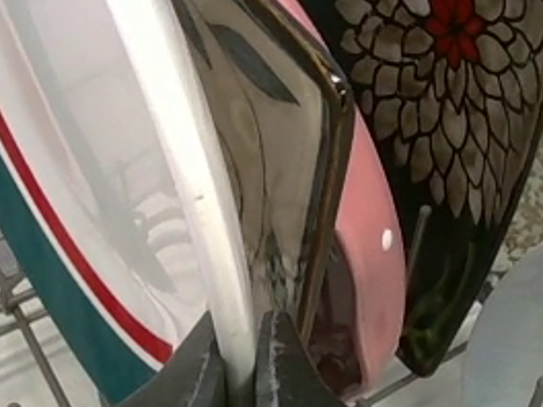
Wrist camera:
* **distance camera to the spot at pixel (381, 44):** 31.4 cm
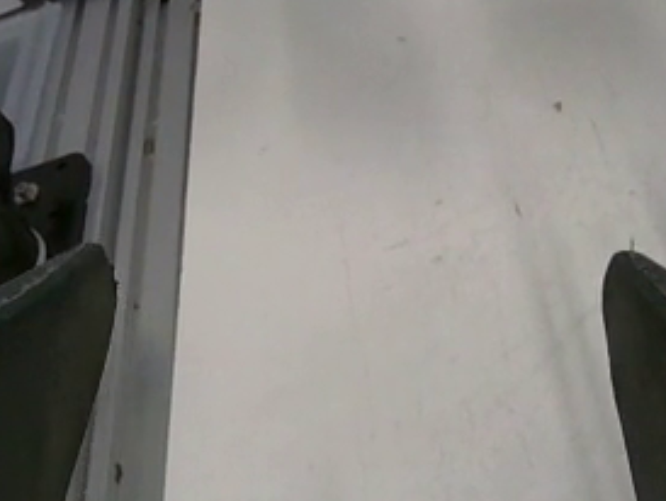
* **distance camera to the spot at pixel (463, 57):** 52.6 cm
